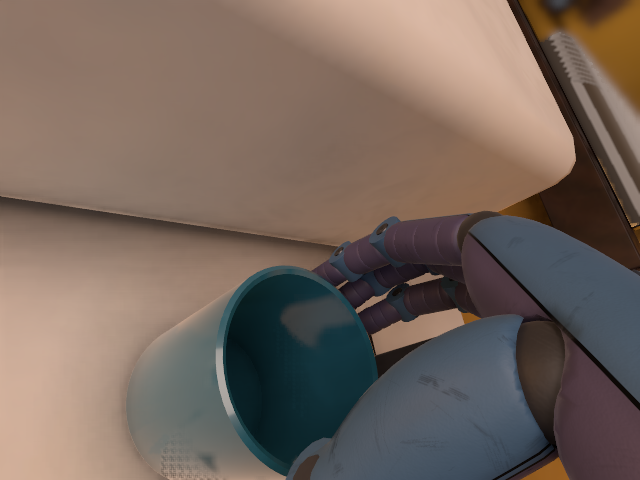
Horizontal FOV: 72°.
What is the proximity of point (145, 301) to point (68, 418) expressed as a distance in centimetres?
6.7

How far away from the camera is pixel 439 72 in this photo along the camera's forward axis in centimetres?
19.2

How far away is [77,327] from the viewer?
215 mm

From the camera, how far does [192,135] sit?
185mm

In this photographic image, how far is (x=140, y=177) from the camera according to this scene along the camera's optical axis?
0.206m

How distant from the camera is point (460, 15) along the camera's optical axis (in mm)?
227

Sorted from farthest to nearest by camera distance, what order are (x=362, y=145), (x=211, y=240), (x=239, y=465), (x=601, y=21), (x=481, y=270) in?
(x=601, y=21) > (x=211, y=240) > (x=362, y=145) > (x=239, y=465) > (x=481, y=270)

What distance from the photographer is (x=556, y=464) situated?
497 millimetres

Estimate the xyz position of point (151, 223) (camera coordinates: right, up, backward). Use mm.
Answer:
(-101, 10, -264)

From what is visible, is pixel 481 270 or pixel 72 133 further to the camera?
pixel 72 133

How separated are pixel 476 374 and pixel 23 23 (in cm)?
14.8

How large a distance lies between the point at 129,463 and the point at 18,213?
0.132m

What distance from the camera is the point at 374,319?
0.730 feet

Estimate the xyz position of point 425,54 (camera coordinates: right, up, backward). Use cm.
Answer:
(4.4, 7.7, -18.2)

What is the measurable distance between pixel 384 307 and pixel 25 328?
16.7 cm

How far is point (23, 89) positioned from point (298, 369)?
0.176 metres

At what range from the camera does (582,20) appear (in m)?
0.493

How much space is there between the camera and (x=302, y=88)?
172 mm

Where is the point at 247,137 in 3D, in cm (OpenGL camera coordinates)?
(-3.2, 4.5, -19.4)

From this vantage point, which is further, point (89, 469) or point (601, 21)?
point (601, 21)

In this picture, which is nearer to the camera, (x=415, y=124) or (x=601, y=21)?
(x=415, y=124)

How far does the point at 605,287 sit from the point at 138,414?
0.631 ft

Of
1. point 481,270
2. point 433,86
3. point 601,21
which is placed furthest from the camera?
point 601,21
